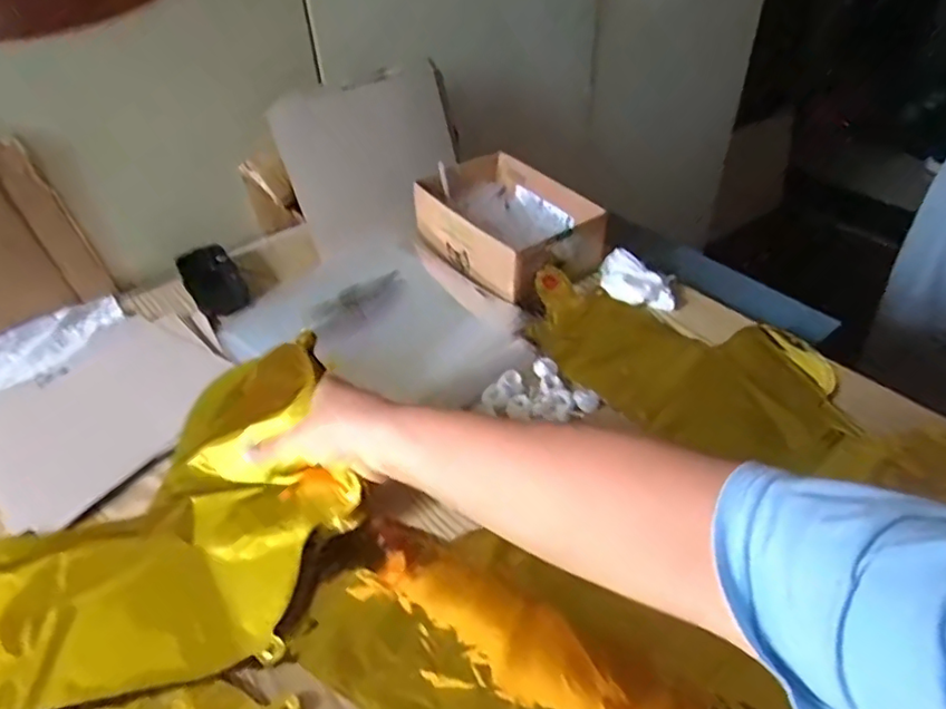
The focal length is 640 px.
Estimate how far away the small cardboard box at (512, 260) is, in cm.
68.3
